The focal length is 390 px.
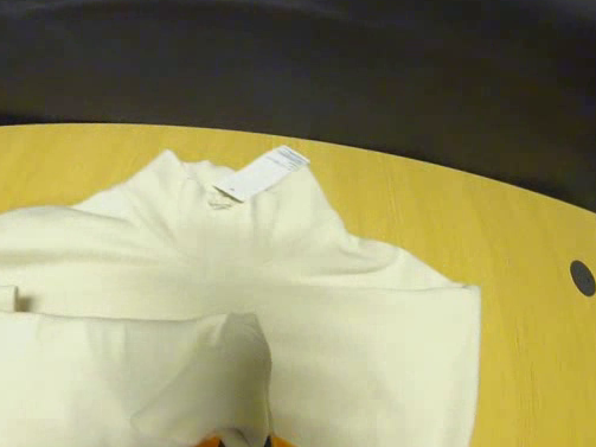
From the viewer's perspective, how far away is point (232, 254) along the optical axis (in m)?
0.297

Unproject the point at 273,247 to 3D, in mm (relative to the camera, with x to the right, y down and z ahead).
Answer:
(-20, 22, 310)

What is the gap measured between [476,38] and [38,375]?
0.439 meters

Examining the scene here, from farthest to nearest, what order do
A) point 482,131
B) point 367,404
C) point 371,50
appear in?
1. point 482,131
2. point 371,50
3. point 367,404

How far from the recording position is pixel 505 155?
402 millimetres

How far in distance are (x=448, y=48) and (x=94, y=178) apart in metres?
0.357

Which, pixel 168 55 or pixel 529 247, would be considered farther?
pixel 529 247

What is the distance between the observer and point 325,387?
23.6 cm

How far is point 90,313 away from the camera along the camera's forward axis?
236 millimetres

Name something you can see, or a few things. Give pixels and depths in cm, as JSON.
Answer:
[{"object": "wooden table", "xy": [539, 372], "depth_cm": 28.8}, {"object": "cream sweatshirt", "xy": [325, 324], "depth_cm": 26.9}]

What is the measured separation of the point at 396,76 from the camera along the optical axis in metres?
0.322

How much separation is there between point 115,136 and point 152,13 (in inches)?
6.63

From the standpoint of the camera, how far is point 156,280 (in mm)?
265

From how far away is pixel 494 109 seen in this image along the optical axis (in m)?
0.348

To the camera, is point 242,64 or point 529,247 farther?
point 529,247

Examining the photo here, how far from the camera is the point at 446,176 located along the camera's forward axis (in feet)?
1.460

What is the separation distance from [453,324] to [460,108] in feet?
0.796

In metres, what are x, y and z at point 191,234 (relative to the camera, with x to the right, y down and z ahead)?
(-0.087, 0.009, 0.301)
